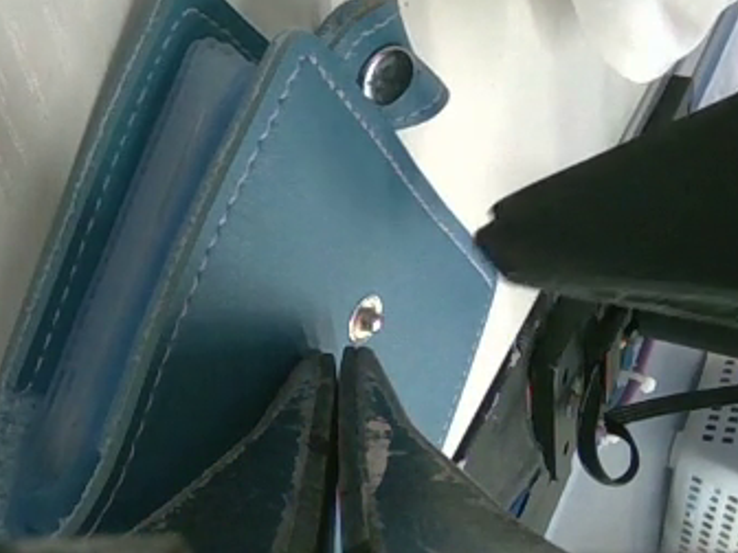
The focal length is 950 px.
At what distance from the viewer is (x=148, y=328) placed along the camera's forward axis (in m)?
0.11

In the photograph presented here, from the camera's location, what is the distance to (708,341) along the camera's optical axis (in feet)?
1.23

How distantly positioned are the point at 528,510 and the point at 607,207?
22.7 cm

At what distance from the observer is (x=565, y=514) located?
42.5 cm

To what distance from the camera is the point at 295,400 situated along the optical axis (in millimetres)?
117

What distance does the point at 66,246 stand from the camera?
0.387ft

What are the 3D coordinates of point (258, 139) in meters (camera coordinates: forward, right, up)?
(0.116, -0.014, 0.017)

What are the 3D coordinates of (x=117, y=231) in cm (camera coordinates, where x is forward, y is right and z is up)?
(12.1, -3.2, 0.6)

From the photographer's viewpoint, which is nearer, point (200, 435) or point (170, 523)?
point (170, 523)

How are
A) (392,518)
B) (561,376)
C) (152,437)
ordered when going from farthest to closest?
(561,376), (152,437), (392,518)

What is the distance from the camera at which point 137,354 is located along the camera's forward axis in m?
0.11

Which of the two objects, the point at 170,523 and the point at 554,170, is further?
the point at 554,170

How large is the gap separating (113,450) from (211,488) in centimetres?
2.2

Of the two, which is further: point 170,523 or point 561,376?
point 561,376

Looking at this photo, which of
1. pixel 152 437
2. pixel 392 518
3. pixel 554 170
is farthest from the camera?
pixel 554 170

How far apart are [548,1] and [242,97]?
0.17m

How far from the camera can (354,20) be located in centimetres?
13.4

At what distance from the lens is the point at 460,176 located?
0.24 m

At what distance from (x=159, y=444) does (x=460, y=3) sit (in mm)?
137

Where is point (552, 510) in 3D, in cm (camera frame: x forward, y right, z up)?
(39.8, 7.6, -9.7)

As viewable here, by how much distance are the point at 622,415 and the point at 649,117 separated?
129mm

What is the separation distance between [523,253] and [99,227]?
0.225ft

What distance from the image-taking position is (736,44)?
22.40 inches
